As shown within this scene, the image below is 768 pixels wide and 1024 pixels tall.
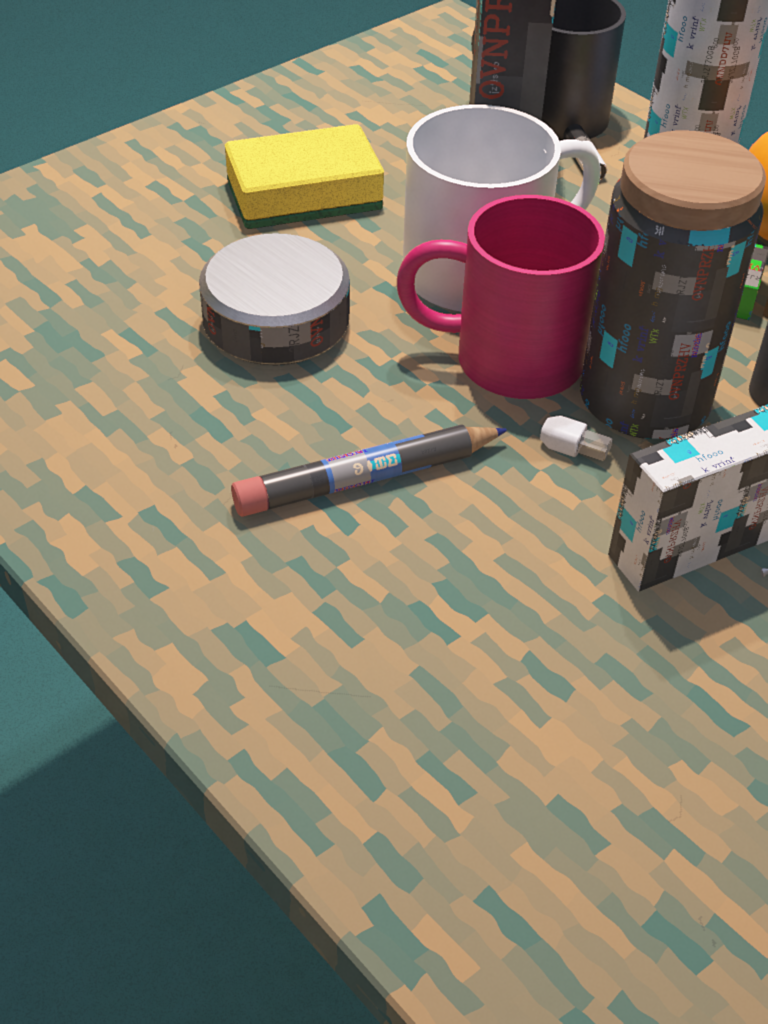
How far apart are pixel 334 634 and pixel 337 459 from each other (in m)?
0.100

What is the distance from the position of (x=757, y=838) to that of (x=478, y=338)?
30.3 cm

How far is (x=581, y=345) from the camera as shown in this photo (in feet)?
2.388

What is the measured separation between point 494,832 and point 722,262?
0.936 feet

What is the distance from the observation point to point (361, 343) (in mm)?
767

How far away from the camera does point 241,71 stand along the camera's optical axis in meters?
2.230

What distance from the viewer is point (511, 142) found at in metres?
0.795

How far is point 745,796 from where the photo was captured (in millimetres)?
566

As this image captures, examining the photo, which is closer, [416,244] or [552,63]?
[416,244]

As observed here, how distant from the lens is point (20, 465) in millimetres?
693

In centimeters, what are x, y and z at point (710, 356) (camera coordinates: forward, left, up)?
(67.6, -16.5, 7.9)

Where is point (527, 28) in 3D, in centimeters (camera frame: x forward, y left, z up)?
(76.7, -8.2, 27.7)

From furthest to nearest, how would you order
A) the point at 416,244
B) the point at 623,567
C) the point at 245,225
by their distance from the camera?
the point at 245,225
the point at 416,244
the point at 623,567

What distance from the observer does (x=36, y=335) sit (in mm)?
766

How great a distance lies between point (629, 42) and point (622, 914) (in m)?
2.075

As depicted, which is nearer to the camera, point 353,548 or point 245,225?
point 353,548

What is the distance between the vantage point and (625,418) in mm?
704
